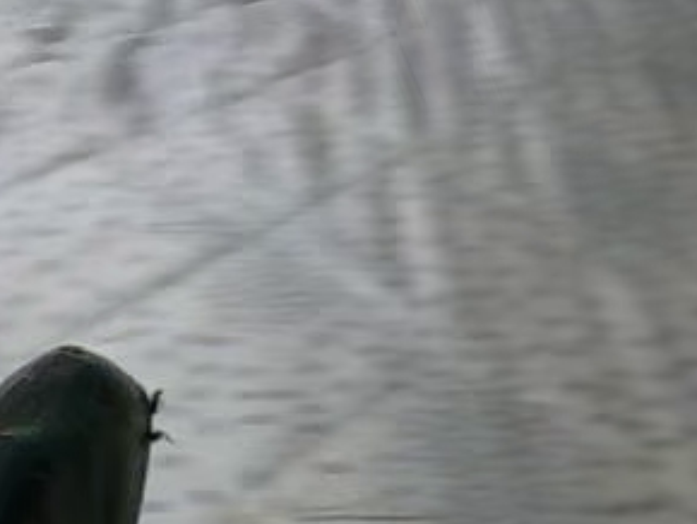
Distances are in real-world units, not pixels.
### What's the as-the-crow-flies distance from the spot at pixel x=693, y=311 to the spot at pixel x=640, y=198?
~8.3 centimeters

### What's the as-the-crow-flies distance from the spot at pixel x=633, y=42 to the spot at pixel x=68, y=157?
~34.2 centimeters

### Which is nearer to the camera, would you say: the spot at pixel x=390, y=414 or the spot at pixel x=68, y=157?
the spot at pixel x=390, y=414

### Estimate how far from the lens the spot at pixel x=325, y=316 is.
~37.1 centimeters

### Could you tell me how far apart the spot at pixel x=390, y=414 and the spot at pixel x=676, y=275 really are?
~15.0 centimeters

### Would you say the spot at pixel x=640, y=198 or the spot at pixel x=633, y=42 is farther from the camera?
the spot at pixel x=633, y=42

